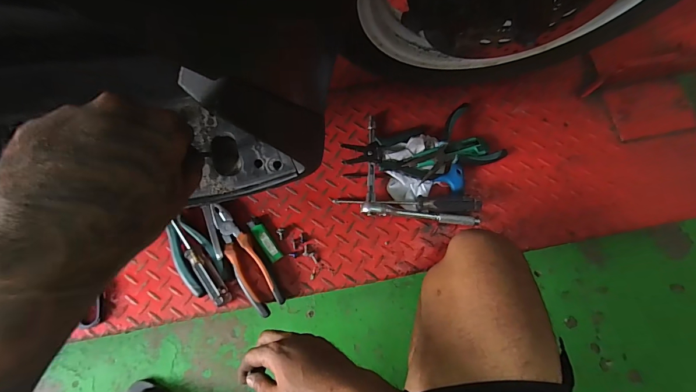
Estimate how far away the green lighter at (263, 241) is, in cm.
58.5
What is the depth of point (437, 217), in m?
0.578
